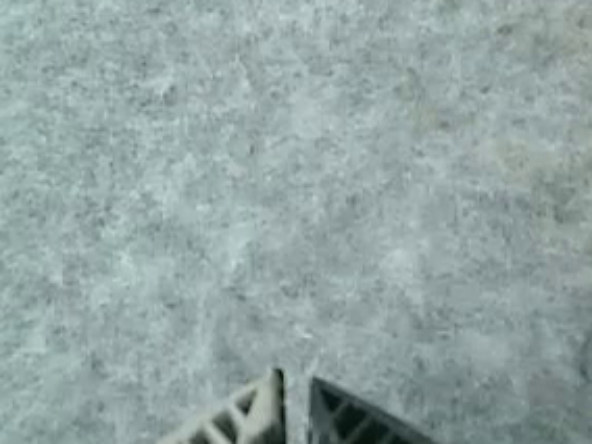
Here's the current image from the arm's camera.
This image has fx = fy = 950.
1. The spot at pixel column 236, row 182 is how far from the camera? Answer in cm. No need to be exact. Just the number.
19
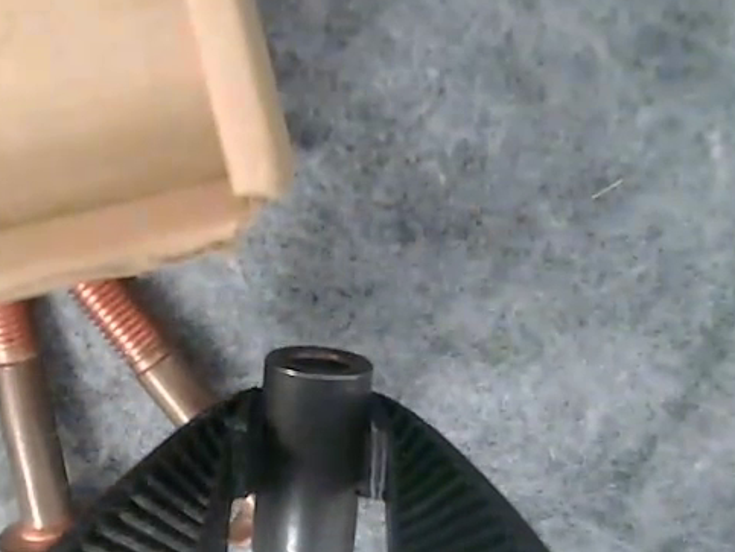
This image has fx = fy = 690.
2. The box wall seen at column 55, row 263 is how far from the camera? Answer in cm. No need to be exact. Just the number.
10
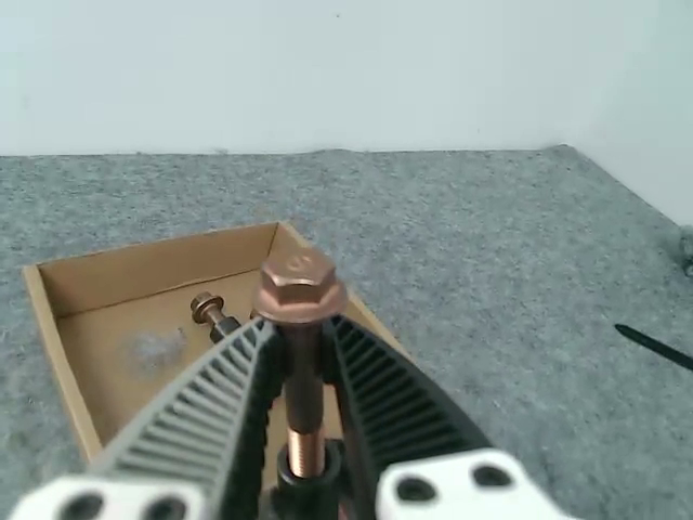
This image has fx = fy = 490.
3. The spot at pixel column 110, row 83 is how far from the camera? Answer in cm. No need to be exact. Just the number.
47
